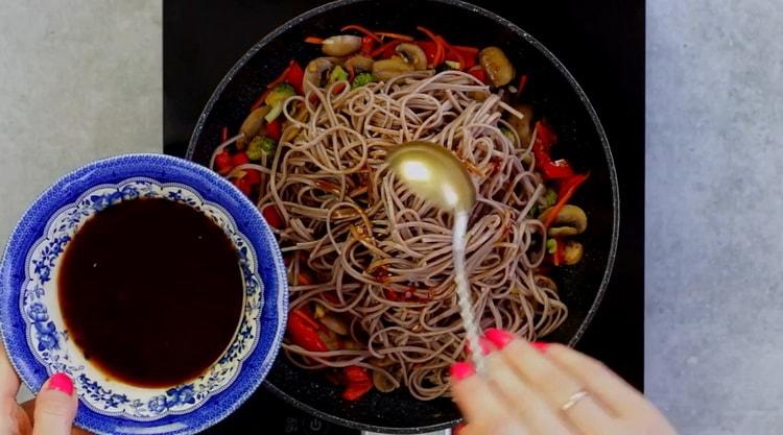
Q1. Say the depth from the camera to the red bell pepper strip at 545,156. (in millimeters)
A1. 824 mm

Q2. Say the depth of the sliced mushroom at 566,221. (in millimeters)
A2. 816 mm

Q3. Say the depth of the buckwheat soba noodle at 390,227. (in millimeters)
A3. 803 mm

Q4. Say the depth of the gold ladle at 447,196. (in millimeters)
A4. 787 mm

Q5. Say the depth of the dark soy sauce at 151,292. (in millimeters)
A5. 754 mm

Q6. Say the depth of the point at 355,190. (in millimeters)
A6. 817 mm

